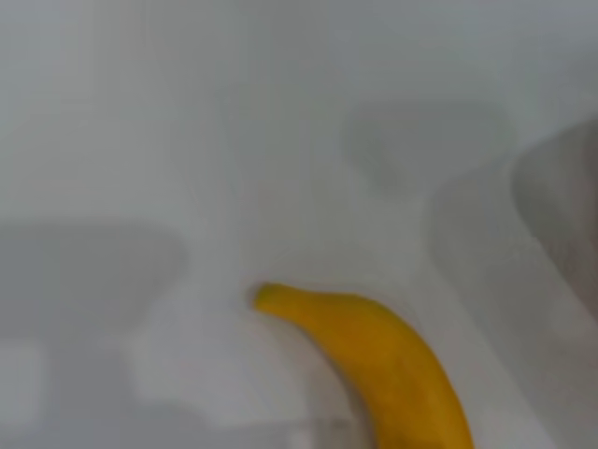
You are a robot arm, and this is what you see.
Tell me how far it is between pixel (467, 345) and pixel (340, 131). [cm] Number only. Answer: 12.7
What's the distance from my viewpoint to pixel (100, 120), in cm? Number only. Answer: 27.7
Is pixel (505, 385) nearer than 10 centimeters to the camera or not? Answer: no
